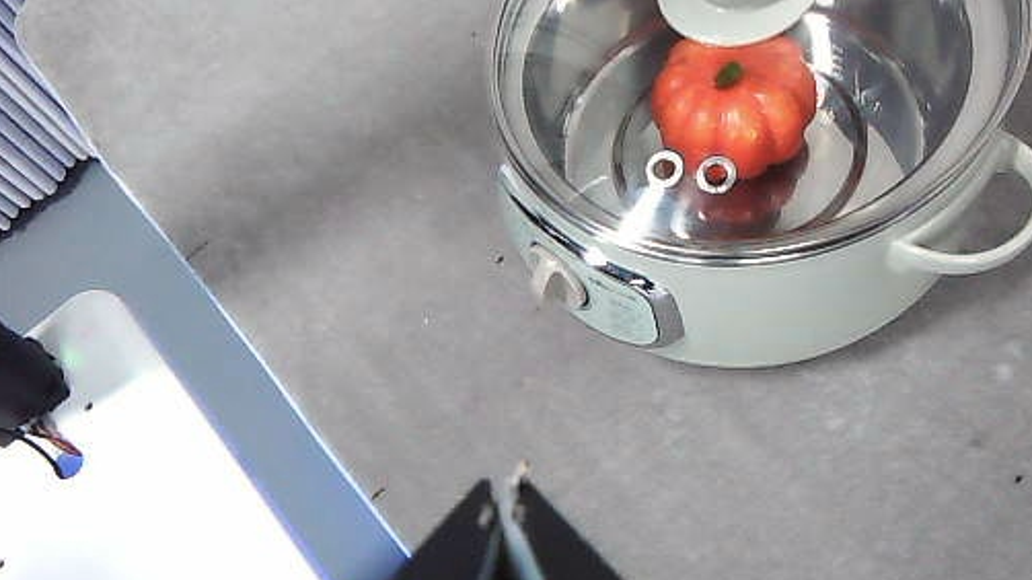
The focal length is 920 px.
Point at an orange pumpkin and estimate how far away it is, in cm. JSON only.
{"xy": [741, 101], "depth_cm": 44.8}
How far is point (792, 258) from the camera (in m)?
0.382
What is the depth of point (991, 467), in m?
0.455
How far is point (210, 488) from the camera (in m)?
0.544
